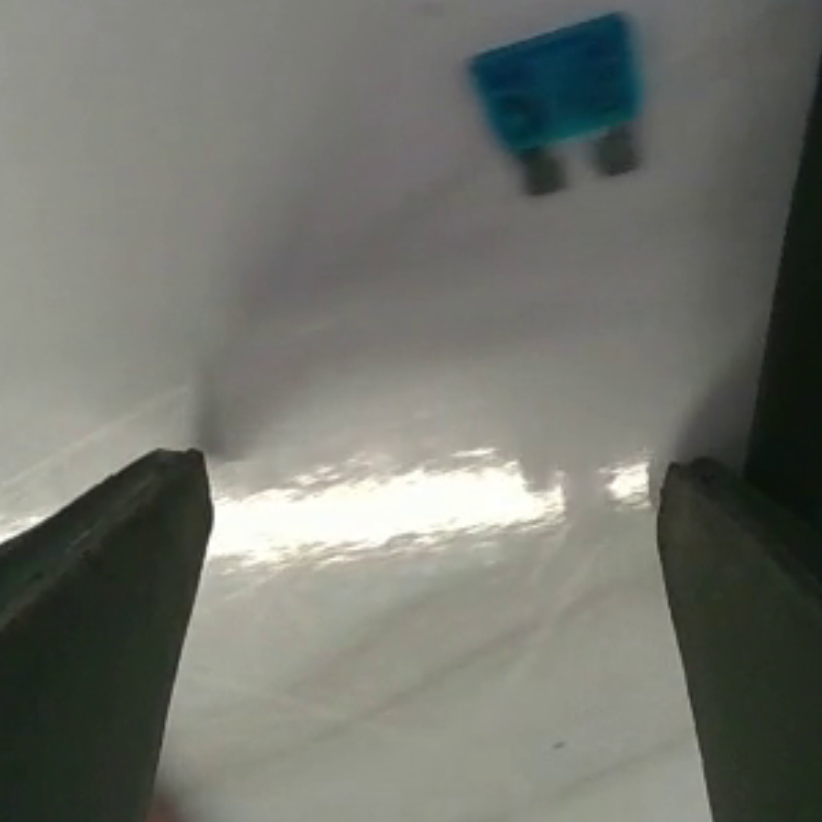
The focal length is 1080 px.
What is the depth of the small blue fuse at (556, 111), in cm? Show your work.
Real size ≈ 1.8 cm
Opposite edges: (493, 131), (638, 86)
Size in the image = √((638 - 493)² + (131 - 86)²) = 152 px
Depth = focal length · real size / size in the image = 1080 · 1.8 / 152 = 12.8 cm
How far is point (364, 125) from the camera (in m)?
0.13
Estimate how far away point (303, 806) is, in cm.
18.6
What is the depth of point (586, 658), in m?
0.17
